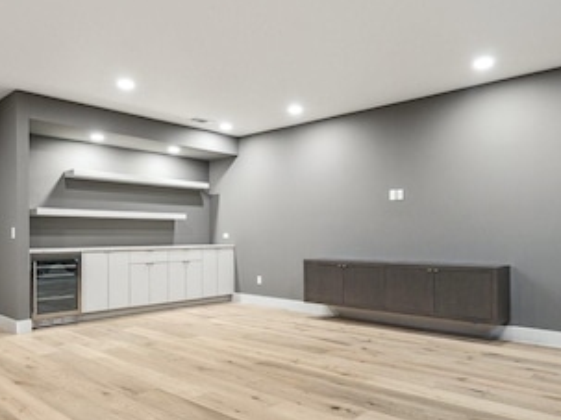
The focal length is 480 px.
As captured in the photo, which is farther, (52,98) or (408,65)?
(52,98)

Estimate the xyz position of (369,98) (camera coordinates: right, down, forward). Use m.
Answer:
(1.01, -1.25, 5.72)

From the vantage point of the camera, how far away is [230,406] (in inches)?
110

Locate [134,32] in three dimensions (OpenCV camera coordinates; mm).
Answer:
(-1141, -1356, 3839)

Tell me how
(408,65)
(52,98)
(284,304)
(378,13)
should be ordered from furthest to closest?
(284,304)
(52,98)
(408,65)
(378,13)

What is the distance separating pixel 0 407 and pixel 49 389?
370mm

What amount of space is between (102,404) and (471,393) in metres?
2.34

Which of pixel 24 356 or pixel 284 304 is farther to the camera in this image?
pixel 284 304

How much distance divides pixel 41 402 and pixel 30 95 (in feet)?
12.0

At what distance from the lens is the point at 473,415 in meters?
2.66

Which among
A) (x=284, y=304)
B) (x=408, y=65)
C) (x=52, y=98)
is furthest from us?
(x=284, y=304)

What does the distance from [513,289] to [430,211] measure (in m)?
1.21

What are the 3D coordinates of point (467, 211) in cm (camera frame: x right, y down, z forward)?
(197, 5, 516)

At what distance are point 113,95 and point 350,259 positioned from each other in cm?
334

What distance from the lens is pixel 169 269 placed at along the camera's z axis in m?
6.57

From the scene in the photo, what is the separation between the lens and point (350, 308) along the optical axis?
567 cm

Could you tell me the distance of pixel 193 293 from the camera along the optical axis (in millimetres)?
6838

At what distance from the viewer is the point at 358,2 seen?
343 centimetres

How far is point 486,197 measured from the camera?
5.05 m

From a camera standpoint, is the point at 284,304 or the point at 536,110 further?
the point at 284,304

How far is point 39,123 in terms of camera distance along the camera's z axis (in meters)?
5.46

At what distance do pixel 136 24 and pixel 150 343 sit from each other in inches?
110

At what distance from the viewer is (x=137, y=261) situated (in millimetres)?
6200
